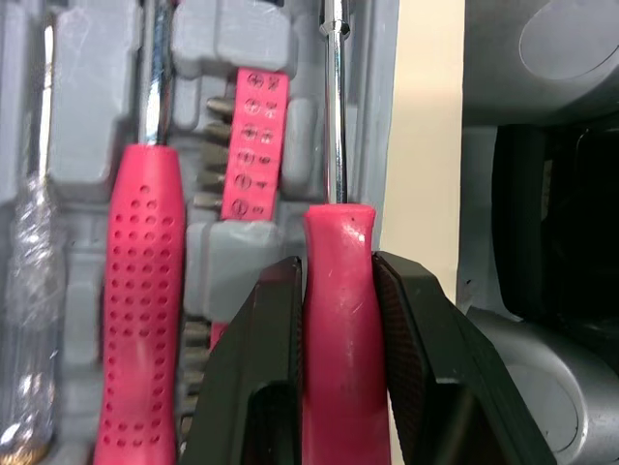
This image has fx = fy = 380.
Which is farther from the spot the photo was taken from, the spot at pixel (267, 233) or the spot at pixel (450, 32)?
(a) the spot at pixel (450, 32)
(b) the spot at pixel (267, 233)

(a) the spot at pixel (450, 32)

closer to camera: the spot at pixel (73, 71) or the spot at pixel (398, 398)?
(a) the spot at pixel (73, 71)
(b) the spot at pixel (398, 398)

(b) the spot at pixel (398, 398)

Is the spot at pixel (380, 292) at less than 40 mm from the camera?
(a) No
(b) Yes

(a) No

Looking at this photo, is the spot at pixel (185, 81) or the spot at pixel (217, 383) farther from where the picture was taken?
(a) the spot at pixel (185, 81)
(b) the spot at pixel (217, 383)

(a) the spot at pixel (185, 81)

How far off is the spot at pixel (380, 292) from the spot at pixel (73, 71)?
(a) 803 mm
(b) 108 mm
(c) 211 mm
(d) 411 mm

(b) 108 mm

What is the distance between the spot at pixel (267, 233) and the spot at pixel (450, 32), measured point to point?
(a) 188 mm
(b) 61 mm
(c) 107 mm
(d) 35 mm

(c) 107 mm

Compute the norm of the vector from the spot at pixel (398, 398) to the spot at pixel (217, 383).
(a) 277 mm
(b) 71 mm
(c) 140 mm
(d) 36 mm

(d) 36 mm

